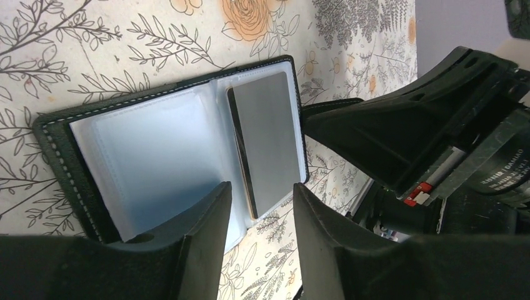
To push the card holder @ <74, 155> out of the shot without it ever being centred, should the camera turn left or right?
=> right
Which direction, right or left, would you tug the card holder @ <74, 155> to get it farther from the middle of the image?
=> left
